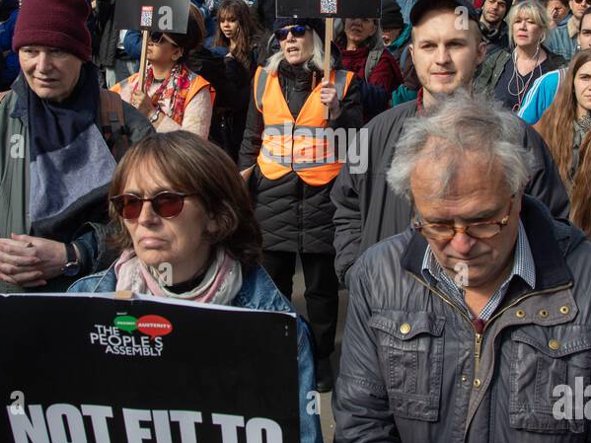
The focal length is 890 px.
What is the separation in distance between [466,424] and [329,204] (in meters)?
2.62

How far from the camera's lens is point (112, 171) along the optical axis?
3.01 metres

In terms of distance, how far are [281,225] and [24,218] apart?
175 centimetres

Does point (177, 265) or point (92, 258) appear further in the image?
point (92, 258)

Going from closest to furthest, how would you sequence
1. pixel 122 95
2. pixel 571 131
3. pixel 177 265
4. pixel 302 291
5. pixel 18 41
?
pixel 177 265 → pixel 18 41 → pixel 571 131 → pixel 122 95 → pixel 302 291

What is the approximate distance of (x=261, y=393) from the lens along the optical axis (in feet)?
5.61

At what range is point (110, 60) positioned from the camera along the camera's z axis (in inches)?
380

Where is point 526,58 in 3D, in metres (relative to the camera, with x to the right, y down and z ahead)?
(1.48, -1.04, 5.64)

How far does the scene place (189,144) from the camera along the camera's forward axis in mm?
2222

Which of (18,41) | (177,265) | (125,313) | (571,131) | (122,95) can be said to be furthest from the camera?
(122,95)

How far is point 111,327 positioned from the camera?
1706 millimetres

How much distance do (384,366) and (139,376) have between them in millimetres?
602

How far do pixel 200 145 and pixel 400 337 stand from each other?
2.26 feet

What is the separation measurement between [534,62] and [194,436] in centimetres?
445

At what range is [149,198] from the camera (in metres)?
2.14

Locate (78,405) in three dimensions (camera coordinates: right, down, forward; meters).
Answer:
(-0.43, 0.36, 1.77)

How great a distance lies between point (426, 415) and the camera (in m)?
2.01

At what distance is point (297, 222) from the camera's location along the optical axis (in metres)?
4.56

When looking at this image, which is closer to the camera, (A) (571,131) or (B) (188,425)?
(B) (188,425)

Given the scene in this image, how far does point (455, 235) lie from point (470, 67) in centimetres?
167

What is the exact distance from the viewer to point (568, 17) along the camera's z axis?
954cm

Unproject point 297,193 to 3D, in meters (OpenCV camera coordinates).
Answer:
(0.01, -0.14, 4.57)

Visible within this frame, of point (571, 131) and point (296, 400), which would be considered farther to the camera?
point (571, 131)
